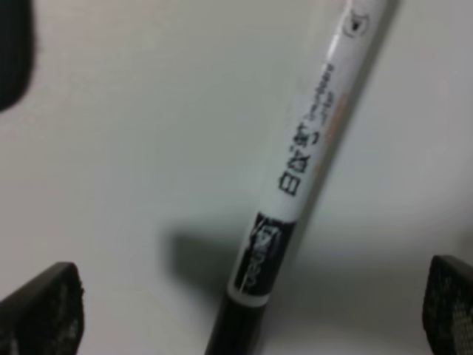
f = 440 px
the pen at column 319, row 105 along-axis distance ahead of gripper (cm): 2.3
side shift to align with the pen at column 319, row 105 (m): 0.019 to the right
